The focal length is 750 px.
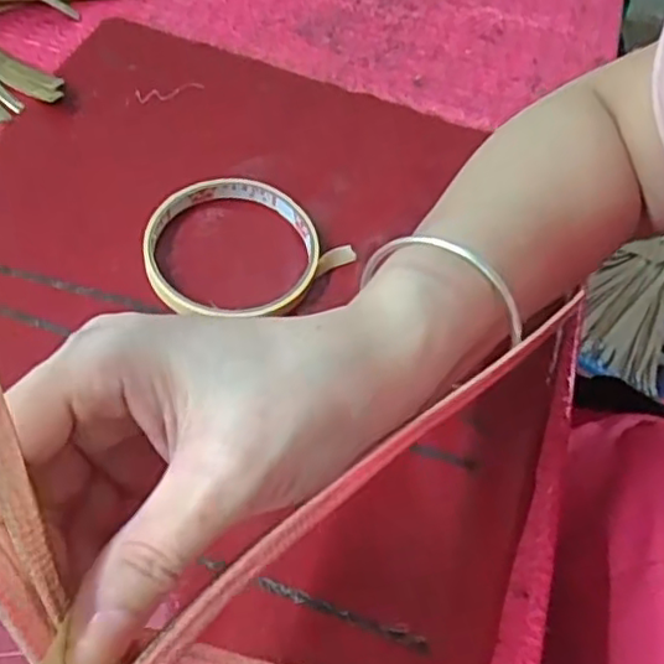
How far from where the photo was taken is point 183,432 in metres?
0.171

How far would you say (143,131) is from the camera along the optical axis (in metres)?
0.408

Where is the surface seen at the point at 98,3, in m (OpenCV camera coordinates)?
(-0.155, -0.217, 0.488)

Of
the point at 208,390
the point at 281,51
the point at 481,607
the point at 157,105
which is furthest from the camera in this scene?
the point at 281,51

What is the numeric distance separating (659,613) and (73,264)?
30.8 centimetres

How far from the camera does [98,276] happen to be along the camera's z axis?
350 mm

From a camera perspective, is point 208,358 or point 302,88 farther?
point 302,88

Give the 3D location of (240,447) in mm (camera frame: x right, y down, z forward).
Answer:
(-20, 26, 166)

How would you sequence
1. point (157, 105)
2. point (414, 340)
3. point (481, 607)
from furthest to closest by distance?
1. point (157, 105)
2. point (481, 607)
3. point (414, 340)

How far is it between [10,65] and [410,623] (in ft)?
1.247

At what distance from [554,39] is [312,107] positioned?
191mm

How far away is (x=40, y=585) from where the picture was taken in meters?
0.154

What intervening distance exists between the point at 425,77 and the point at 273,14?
11.3 cm

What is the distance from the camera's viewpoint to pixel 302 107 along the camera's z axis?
0.434 meters

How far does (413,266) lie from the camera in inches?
8.90

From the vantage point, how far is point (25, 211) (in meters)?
0.365

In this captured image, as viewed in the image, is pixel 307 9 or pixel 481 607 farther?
pixel 307 9

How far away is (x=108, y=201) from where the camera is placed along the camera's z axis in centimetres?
37.5

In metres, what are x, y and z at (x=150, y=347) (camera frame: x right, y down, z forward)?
(-0.042, 0.004, 0.172)

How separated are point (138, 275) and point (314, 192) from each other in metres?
0.106

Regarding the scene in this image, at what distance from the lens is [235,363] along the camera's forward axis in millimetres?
176

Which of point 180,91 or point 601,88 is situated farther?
point 180,91

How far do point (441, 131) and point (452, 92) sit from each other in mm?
55
